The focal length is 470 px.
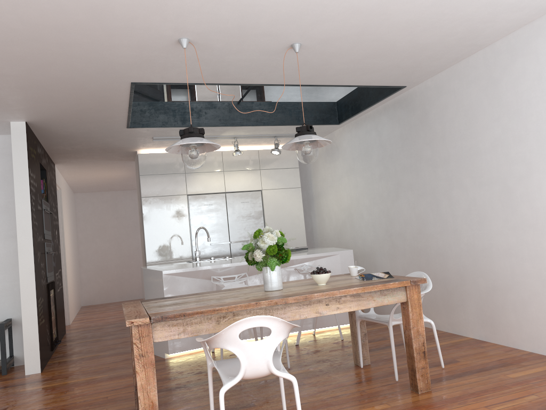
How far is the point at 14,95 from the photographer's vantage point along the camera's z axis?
4.02 metres

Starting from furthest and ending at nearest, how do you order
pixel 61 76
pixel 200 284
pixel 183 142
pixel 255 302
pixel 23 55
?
pixel 200 284 > pixel 61 76 > pixel 23 55 > pixel 183 142 > pixel 255 302

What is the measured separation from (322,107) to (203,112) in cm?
159

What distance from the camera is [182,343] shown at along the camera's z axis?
4715mm

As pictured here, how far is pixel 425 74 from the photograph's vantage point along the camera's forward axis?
453 centimetres

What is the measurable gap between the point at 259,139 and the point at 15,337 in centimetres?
386

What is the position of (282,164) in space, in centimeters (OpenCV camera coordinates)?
(14, -63, 728)

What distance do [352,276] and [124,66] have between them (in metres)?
2.39

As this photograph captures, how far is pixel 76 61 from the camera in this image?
3.44 meters

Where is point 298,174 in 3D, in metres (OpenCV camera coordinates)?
(0.39, -0.47, 7.35)

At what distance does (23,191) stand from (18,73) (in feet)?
5.12

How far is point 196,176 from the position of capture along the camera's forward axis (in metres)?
6.84

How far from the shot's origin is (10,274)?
511 cm

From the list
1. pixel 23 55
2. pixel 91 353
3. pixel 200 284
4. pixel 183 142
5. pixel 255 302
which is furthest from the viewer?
pixel 91 353

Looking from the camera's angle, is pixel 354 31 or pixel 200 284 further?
pixel 200 284

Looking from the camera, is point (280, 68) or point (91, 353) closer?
point (280, 68)

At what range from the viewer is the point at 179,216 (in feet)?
22.0

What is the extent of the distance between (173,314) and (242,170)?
4626 mm

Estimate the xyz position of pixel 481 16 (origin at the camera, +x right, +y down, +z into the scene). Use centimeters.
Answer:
(148, -133, 335)

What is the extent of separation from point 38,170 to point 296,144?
3468 mm

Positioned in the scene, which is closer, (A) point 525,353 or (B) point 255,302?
(B) point 255,302

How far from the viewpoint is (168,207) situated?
6668mm

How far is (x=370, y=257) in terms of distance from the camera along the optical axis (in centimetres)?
598
